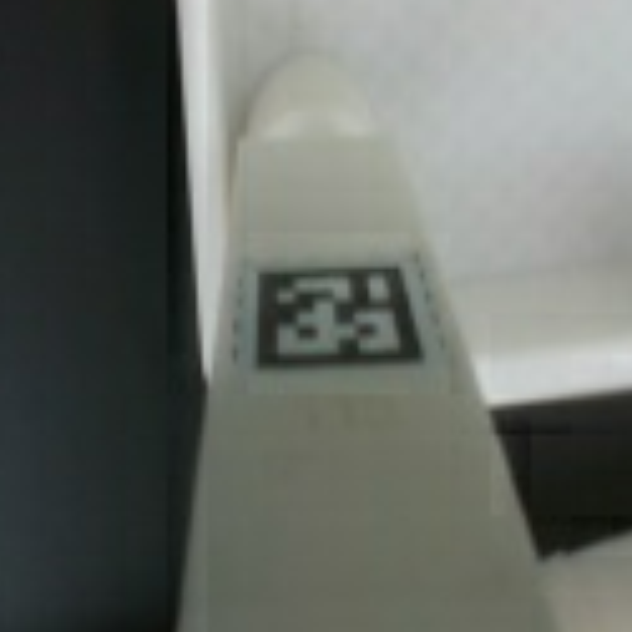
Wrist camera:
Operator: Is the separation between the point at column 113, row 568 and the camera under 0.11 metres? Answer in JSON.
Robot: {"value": false}
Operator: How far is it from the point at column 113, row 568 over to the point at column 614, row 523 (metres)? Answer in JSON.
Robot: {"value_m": 0.138}
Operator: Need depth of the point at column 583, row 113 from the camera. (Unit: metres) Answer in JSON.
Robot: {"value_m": 0.193}
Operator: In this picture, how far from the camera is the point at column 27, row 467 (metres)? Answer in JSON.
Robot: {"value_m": 0.210}
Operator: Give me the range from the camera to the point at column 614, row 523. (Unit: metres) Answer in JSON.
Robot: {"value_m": 0.223}
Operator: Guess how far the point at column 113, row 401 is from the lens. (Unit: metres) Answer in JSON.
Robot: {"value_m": 0.207}
